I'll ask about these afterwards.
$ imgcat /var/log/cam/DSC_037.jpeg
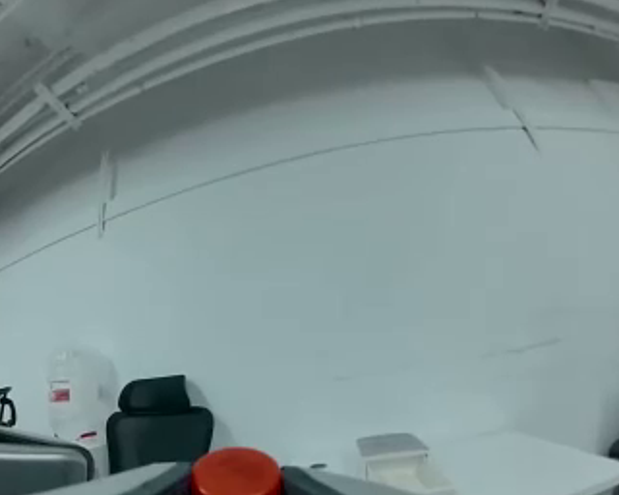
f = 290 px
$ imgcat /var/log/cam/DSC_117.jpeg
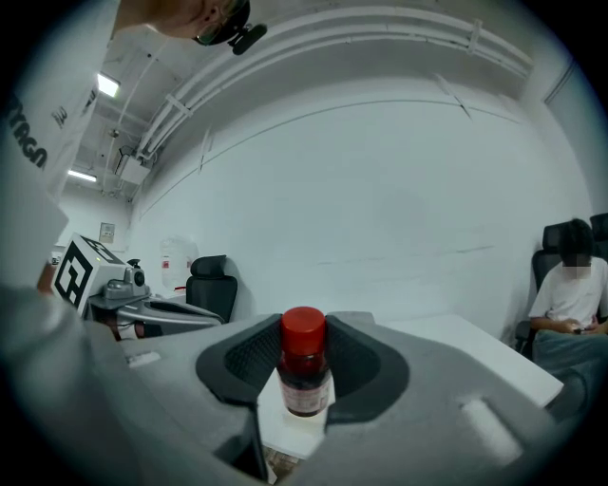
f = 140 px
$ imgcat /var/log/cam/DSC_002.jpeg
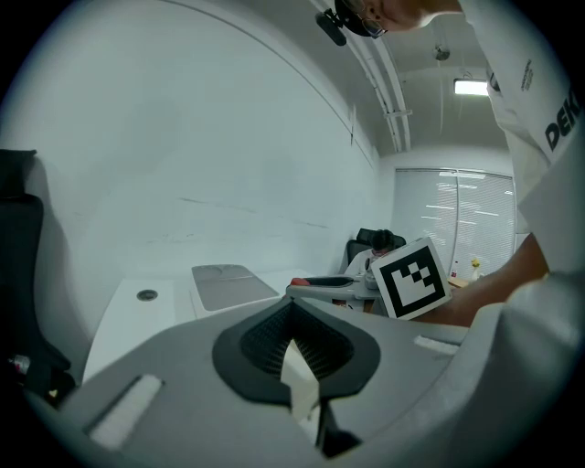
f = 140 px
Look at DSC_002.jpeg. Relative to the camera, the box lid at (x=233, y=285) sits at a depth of 0.4 m.
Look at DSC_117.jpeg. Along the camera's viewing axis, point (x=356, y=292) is 0.7 m out.
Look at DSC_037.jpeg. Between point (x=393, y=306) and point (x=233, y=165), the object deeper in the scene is point (x=233, y=165).
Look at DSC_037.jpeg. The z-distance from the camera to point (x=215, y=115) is 1.8 m.
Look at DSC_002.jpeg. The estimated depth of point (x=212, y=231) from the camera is 0.5 m.
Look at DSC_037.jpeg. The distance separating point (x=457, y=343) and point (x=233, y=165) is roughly 1.4 m.
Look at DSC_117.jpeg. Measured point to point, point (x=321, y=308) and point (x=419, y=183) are 0.8 m apart.
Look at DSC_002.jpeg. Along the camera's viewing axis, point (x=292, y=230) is 0.8 m out.
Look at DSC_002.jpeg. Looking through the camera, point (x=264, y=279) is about 0.6 m away.
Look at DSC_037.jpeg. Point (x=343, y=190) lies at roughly 1.4 m from the camera.
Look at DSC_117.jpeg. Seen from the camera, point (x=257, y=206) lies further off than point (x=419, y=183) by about 0.3 m.
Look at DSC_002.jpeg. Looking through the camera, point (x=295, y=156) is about 0.8 m away.
